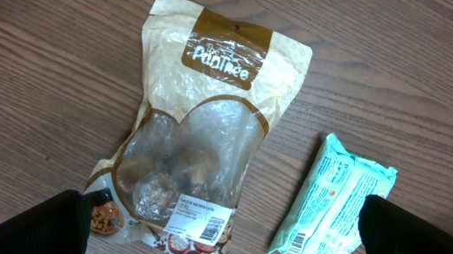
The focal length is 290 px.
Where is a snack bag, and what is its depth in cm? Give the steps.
Location: (226, 67)
Edges: (154, 246), (234, 22)
Size in the image = √((234 − 154)² + (246 − 22)²) = 238 px
Physical size ≈ 20.8 cm
Distance = focal length × physical size / size in the image = 290 × 20.8 / 238 = 25.3 cm
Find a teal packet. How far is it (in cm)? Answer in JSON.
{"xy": [317, 238], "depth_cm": 26.3}
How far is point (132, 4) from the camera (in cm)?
26.5
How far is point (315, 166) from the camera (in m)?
0.263
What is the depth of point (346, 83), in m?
0.283
